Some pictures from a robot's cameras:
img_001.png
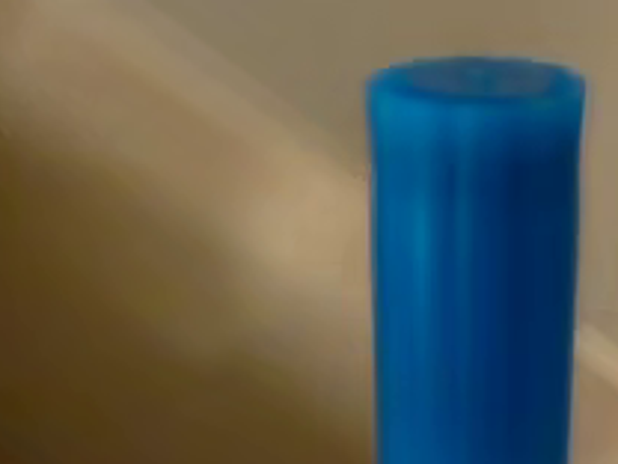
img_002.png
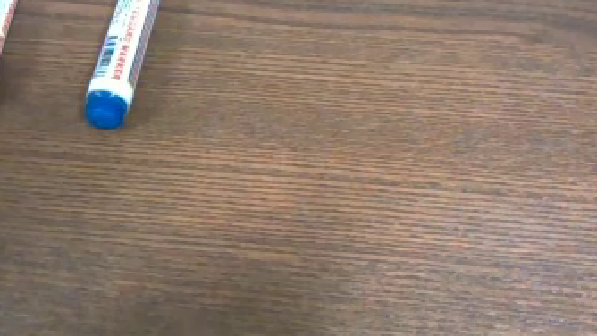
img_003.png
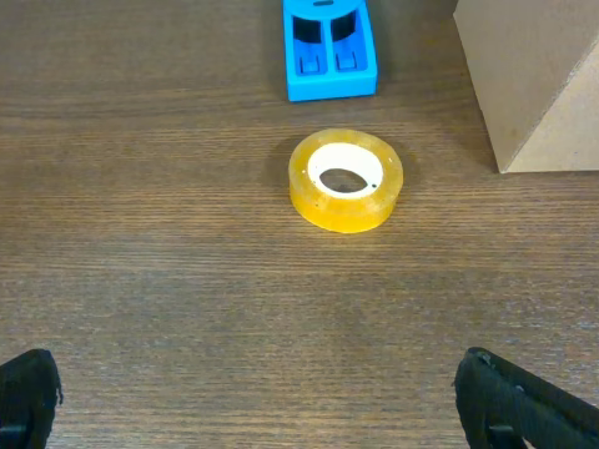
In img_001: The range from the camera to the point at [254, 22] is fifteen centimetres.
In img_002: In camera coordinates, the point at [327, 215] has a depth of twenty centimetres.
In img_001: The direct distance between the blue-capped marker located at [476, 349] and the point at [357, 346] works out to eighteen centimetres.
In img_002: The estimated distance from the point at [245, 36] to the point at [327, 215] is nine centimetres.
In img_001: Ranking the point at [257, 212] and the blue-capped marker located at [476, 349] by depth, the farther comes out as the point at [257, 212].
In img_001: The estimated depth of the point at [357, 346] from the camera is twenty-five centimetres.
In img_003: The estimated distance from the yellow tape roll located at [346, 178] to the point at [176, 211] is nine centimetres.
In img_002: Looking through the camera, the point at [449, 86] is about twenty-three centimetres away.
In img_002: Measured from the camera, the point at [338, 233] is twenty centimetres away.
